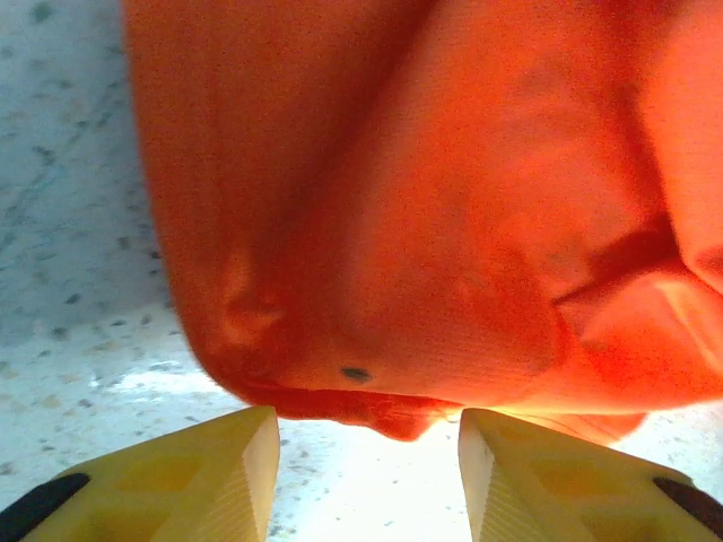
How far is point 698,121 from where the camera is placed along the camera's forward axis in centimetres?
14.0

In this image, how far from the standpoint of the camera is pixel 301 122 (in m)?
0.110

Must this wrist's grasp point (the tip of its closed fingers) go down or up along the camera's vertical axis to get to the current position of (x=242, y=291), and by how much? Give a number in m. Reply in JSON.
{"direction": "up", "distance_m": 0.029}

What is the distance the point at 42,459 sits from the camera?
0.356ft

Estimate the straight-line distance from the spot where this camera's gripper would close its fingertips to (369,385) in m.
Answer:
0.033

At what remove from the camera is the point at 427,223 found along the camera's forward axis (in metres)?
0.131

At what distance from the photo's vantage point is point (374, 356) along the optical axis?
12.2cm

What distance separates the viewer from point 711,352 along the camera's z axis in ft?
0.600

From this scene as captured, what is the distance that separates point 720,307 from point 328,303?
160mm

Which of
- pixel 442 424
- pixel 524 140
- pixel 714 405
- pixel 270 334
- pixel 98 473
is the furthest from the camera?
pixel 714 405

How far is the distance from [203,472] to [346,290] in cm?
6.3

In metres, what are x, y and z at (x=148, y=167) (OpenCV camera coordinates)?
(-0.048, -0.023, 0.098)

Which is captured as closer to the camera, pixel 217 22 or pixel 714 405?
pixel 217 22

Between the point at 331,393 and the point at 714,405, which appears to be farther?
the point at 714,405

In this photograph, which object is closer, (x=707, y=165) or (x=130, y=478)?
(x=130, y=478)

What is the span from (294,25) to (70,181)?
6.1 centimetres

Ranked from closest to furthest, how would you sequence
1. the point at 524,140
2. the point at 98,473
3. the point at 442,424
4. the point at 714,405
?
the point at 98,473 → the point at 524,140 → the point at 442,424 → the point at 714,405

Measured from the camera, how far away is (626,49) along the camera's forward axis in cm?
13.7

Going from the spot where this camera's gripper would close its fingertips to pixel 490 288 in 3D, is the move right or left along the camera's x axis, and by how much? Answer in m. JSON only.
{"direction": "right", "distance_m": 0.041}

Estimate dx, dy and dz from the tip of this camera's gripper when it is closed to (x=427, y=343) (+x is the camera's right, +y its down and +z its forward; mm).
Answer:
(18, -13, 33)

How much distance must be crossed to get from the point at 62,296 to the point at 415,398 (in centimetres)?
9.7

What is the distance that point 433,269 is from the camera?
133 mm

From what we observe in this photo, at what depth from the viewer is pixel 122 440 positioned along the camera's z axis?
4.56 inches

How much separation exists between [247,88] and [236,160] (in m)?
0.017

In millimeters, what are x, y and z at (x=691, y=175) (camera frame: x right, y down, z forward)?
(113, -32, 149)

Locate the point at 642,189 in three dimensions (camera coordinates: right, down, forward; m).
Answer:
(0.102, -0.030, 0.158)

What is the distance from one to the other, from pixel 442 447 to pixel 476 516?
9.4cm
